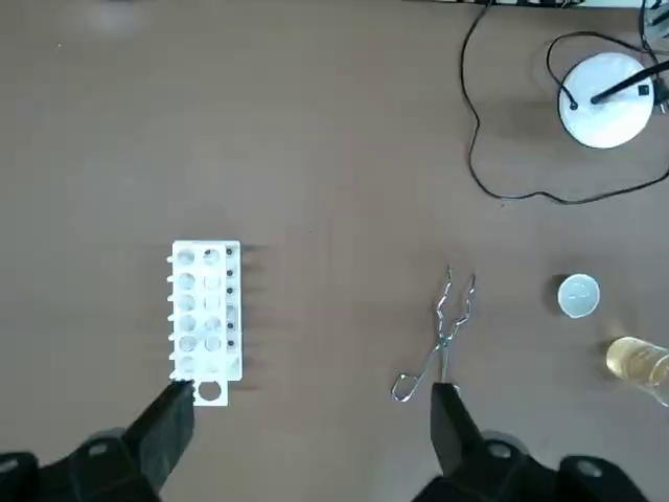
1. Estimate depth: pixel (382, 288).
63.7 centimetres
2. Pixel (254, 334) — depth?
64.0 centimetres
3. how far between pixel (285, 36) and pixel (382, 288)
40.8 centimetres
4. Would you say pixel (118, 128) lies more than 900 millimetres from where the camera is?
Nope
